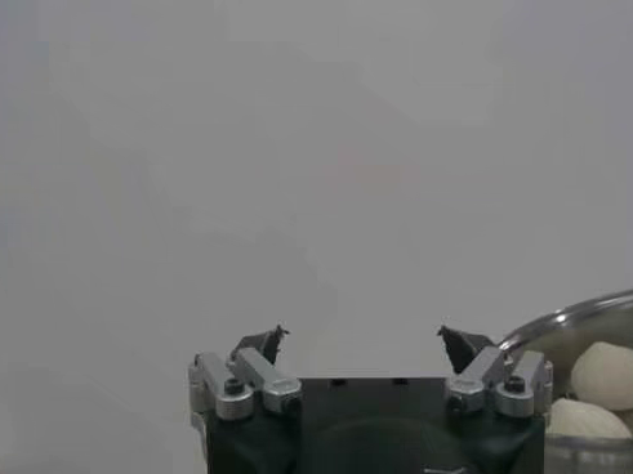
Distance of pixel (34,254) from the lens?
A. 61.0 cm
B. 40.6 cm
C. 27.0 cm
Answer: A
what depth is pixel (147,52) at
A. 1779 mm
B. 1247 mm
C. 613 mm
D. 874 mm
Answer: C
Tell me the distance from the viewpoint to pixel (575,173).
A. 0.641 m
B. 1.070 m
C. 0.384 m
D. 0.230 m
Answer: A
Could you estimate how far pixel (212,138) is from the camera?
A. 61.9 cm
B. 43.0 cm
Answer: A
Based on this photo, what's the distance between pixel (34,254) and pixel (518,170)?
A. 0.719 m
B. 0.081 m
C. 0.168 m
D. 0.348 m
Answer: A
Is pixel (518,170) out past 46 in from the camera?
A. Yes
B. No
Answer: B
